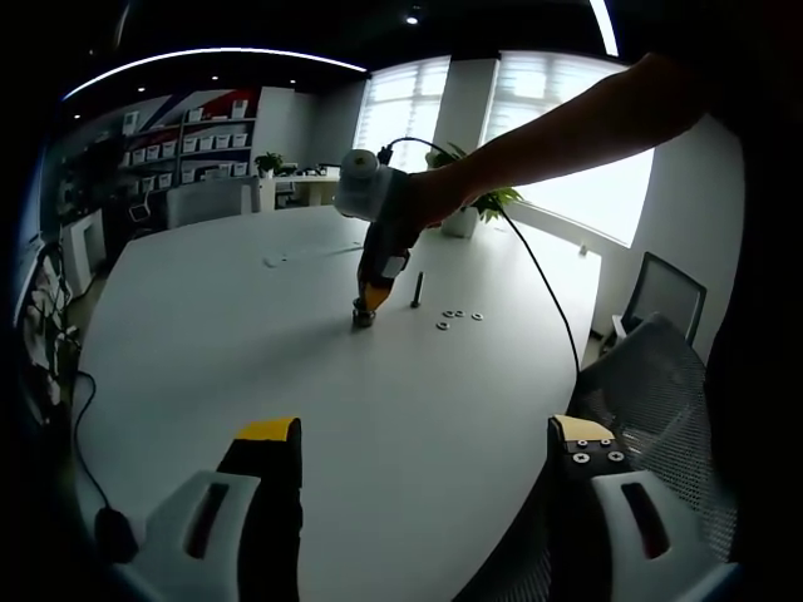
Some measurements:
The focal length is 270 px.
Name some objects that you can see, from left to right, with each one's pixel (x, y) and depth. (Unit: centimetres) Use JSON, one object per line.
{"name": "white storage box", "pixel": [240, 169], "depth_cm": 345.8}
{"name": "green potted plant", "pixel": [266, 163], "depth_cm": 240.1}
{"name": "white desk", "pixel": [424, 427], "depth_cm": 24.8}
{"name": "green potted plant", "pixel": [463, 222], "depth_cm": 96.5}

